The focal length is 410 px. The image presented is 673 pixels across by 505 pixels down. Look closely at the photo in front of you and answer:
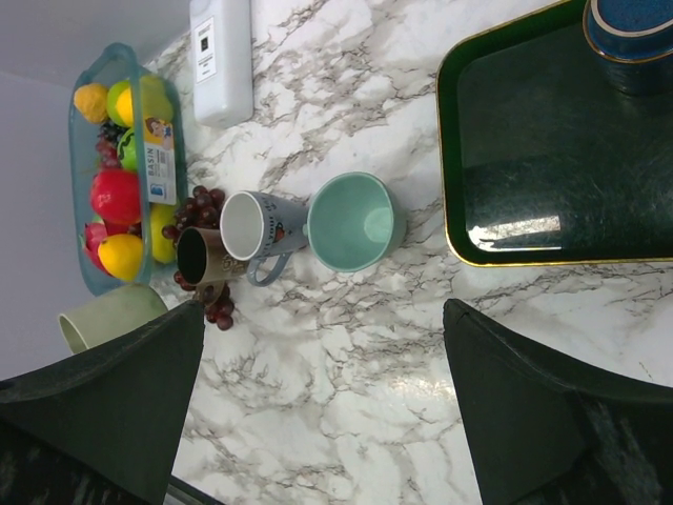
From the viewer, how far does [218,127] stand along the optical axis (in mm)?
563

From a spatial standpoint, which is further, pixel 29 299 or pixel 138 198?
pixel 29 299

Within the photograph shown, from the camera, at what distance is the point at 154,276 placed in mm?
693

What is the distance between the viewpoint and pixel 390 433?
1.348ft

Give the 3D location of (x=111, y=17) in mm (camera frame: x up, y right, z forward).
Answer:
(343, -328, 589)

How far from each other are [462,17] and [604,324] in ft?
0.896

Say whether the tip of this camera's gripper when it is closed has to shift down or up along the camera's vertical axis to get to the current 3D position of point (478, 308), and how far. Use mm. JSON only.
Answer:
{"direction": "down", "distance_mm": 26}

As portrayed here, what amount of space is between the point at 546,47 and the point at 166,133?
0.504 metres

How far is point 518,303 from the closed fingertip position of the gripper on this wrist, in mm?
235

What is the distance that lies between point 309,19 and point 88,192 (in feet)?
1.636

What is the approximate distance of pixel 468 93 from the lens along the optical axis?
1.134ft

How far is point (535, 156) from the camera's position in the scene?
0.315 meters

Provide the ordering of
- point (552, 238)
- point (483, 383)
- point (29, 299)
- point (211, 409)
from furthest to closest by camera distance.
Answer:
point (29, 299)
point (211, 409)
point (552, 238)
point (483, 383)

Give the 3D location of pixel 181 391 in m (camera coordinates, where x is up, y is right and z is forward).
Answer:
(-0.042, -0.048, 0.125)

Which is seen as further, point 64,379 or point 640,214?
point 640,214

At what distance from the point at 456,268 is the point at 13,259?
0.733 m

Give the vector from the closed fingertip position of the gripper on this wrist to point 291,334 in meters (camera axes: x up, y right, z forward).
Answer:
(-0.075, -0.051, 0.347)

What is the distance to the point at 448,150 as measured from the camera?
34.6cm

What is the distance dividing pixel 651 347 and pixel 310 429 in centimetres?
35.0

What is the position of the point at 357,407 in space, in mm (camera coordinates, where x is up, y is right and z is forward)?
(-162, 19, 437)

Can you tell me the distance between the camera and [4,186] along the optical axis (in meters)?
0.690

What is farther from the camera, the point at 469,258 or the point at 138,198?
the point at 138,198

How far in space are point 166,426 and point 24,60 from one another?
0.823 meters

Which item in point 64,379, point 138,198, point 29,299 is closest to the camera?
point 64,379

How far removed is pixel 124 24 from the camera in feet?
1.992

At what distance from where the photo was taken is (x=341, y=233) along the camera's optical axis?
15.97 inches

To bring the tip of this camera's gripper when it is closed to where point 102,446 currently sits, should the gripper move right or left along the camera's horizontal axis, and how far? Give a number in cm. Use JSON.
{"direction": "left", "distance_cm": 4.3}
